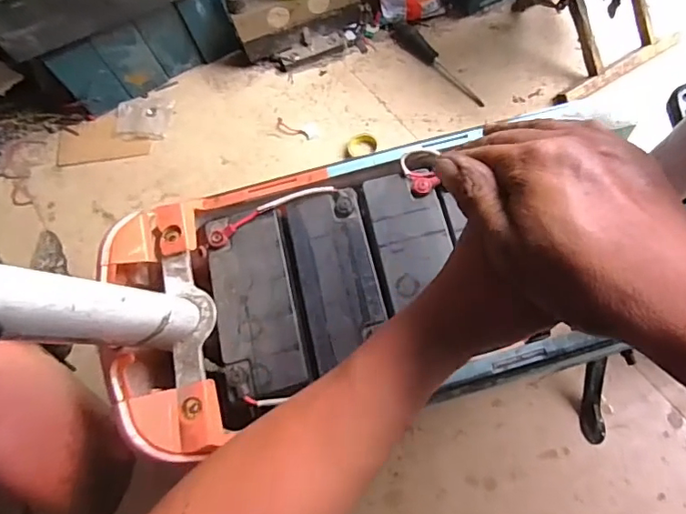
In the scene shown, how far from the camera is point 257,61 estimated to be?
1.007 m

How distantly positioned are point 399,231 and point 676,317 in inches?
12.55

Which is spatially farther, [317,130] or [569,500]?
[317,130]

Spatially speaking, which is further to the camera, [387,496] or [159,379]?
[387,496]

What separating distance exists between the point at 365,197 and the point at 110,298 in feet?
0.783

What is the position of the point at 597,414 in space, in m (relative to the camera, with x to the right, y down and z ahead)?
(0.340, 0.210, 0.663)

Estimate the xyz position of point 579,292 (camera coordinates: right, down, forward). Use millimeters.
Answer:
(101, 15, 209)

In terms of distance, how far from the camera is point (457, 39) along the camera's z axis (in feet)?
3.198

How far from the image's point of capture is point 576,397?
669 millimetres

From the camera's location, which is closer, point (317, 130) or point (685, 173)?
point (685, 173)

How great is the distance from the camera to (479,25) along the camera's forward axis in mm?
985

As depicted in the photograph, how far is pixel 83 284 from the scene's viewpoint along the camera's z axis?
1.198 feet

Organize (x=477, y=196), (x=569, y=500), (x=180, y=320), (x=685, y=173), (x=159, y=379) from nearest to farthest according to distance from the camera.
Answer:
(x=477, y=196) < (x=685, y=173) < (x=180, y=320) < (x=159, y=379) < (x=569, y=500)

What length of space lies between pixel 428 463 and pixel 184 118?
72.8cm

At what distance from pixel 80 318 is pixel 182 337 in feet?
0.365

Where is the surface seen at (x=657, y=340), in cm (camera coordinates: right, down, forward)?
(12.7, 3.4, 19.4)

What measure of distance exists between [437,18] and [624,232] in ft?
3.139

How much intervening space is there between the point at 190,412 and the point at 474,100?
722 mm

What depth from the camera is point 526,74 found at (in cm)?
91.3

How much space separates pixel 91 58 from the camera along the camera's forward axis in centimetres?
91.9

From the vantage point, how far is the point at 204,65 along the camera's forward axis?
104.0 centimetres

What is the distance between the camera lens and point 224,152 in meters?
0.935

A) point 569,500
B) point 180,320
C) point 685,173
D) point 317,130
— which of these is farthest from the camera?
point 317,130
